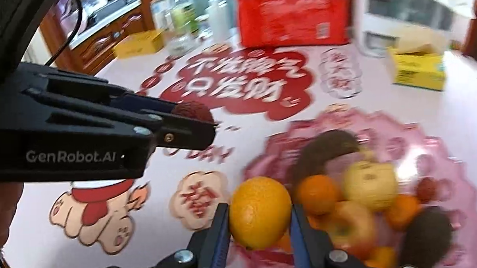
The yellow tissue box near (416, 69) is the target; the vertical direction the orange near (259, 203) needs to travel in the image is up.
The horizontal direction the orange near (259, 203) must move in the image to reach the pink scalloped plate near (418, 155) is right.
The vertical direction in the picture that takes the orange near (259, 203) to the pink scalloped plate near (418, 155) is up.
